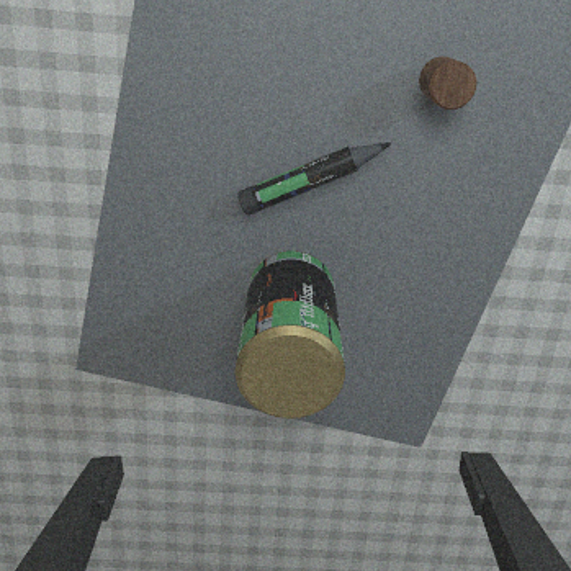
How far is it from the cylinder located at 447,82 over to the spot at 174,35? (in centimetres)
17.8 cm

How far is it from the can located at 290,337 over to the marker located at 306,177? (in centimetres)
12.4 cm

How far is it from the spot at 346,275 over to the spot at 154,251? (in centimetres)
14.6 cm

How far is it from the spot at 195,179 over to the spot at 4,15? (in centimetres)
15.7 cm

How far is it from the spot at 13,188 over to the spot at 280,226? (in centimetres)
19.3 cm

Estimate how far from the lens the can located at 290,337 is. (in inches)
13.7 in

